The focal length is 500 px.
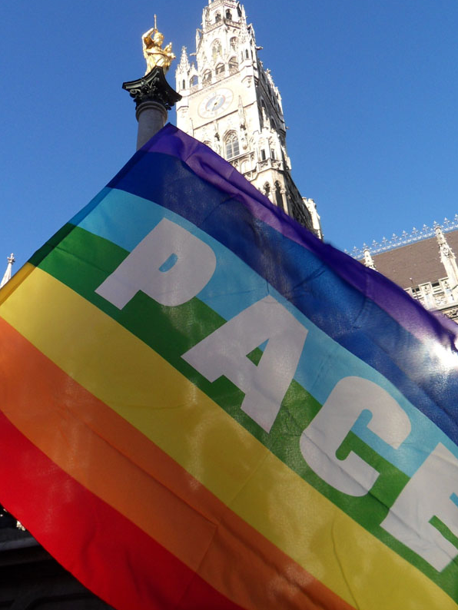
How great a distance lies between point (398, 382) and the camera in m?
4.92

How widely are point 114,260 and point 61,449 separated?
2063mm

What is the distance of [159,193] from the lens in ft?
19.2

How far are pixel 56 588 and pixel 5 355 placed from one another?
695 cm

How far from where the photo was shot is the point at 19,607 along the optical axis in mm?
9552

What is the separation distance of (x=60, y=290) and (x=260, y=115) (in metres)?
40.4

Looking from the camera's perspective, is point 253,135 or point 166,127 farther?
point 253,135

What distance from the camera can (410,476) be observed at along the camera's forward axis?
4429 millimetres

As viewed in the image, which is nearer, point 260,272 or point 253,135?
point 260,272

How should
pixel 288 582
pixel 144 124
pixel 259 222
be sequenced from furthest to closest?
pixel 144 124 > pixel 259 222 > pixel 288 582

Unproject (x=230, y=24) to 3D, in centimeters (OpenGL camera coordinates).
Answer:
(22, 3194, -5610)

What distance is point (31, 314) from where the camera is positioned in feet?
16.4

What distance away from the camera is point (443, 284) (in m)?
26.4

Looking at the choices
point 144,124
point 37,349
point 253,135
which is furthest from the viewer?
point 253,135

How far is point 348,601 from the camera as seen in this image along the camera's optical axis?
385cm

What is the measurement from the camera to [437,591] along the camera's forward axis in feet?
13.1

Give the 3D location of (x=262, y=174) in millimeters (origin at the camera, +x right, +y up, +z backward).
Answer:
(2215, 8661, -32964)

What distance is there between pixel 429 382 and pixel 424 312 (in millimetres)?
858

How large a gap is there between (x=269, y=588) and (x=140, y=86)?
9.94 metres

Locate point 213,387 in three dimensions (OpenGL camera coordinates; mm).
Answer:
(-148, -768, -4679)

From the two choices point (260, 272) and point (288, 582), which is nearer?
point (288, 582)

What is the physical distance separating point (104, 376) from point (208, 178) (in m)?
2.80

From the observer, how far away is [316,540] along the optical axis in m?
4.08
